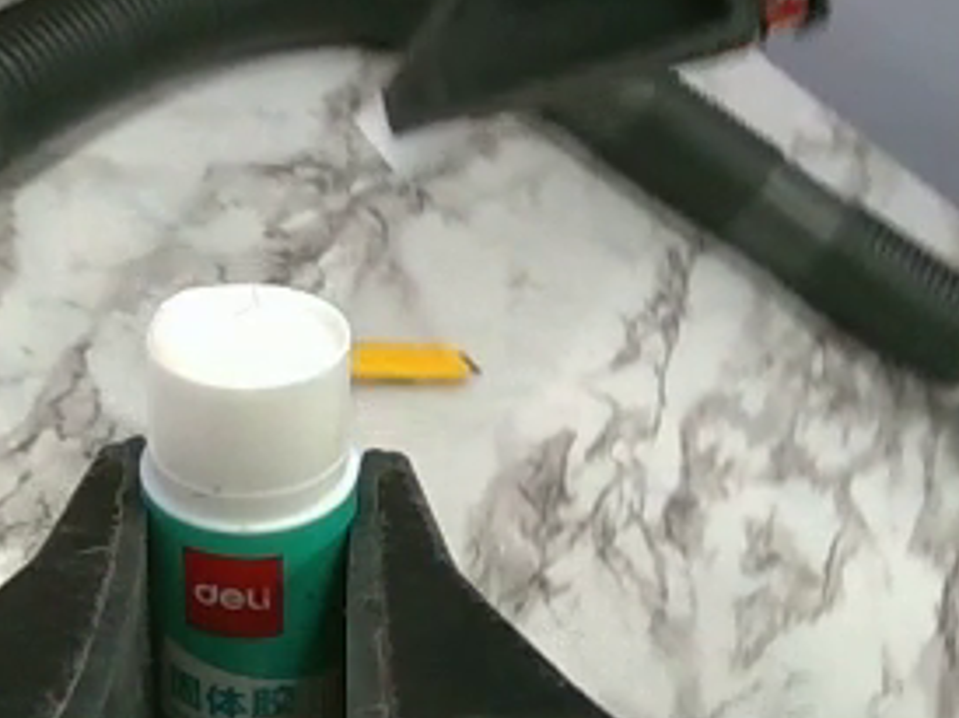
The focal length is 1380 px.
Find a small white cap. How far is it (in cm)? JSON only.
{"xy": [243, 355], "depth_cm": 11.3}
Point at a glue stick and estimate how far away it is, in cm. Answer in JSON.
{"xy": [253, 460], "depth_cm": 11.3}
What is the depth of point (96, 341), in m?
0.45
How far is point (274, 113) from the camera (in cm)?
54.1
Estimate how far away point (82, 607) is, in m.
0.10
